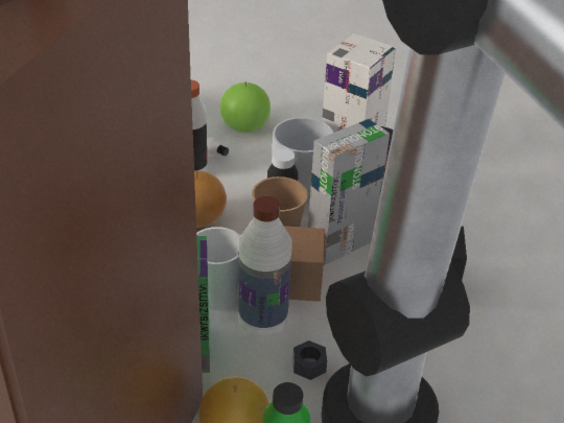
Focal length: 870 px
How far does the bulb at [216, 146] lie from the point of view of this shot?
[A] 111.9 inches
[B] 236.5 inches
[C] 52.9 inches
[C] 52.9 inches
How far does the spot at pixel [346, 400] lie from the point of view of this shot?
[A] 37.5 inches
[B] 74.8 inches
[A] 37.5 inches
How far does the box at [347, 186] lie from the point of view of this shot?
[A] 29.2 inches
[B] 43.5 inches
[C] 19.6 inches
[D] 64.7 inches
[B] 43.5 inches
